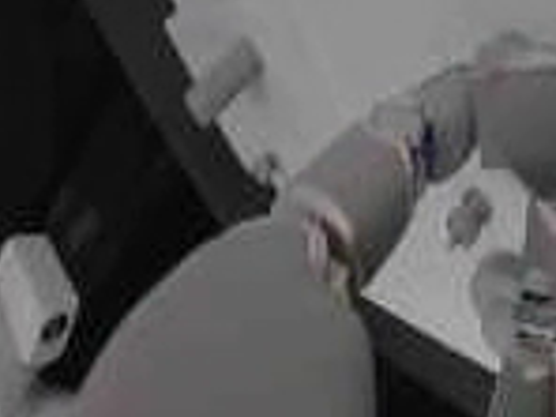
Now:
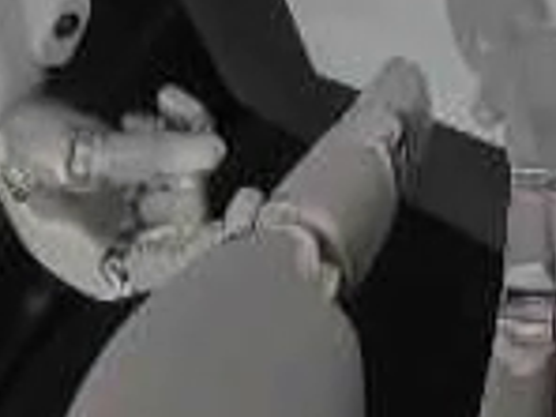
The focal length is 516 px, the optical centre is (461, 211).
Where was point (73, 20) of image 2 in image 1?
[61, 321]
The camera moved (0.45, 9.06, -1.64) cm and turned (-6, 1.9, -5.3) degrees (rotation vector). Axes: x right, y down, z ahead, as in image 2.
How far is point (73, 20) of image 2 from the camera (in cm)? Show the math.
Same point in image 1: (61, 321)
Lens distortion: too large to triangulate
Estimated depth ≈ 23.4 cm
